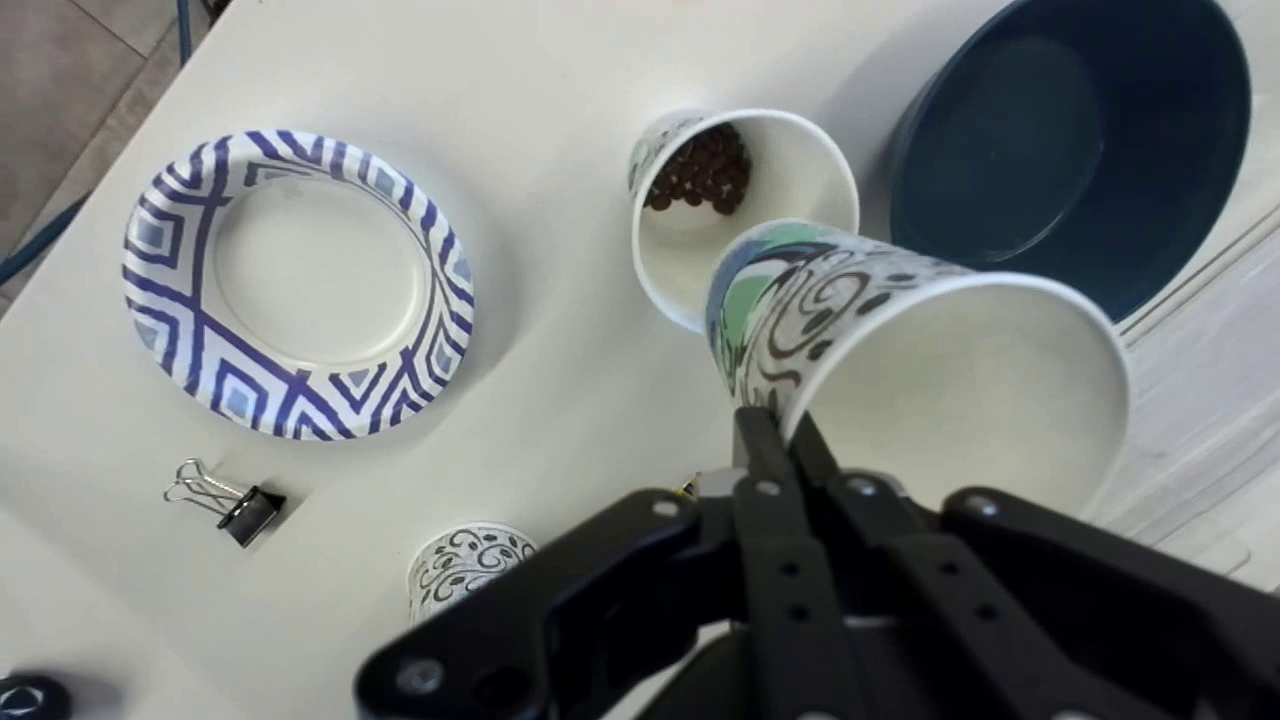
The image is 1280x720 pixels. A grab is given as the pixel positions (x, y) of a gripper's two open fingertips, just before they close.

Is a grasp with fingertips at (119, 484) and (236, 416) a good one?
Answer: No

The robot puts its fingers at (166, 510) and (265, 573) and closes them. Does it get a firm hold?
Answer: No

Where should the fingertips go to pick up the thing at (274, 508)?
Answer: [[219, 488], [284, 527]]

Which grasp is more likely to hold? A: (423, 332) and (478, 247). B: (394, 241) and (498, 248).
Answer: B

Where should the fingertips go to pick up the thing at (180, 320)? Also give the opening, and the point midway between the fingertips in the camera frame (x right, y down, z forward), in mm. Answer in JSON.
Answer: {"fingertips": [[136, 172], [243, 235]], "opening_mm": 48, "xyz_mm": [-207, -73, 335]}

